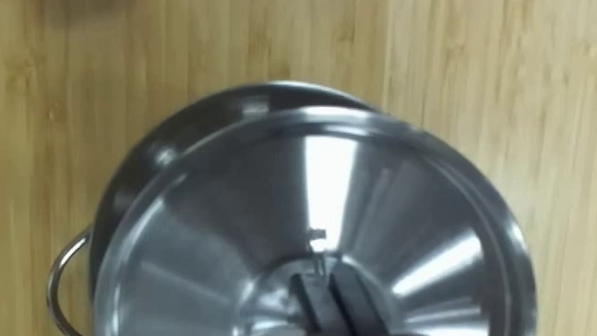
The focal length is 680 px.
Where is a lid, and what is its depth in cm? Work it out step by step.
Pixel: (318, 186)
Endpoints: (103, 261), (517, 227)
Span in the image = sqrt((517 - 103)^2 + (261 - 227)^2) = 415 px
Actual span ≈ 10.9 cm
Depth = focal length * actual span / span in the image = 680 * 10.9 / 415 = 17.9 cm
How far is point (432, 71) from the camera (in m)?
0.260
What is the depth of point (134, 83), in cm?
26.3
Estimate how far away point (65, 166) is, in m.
0.270
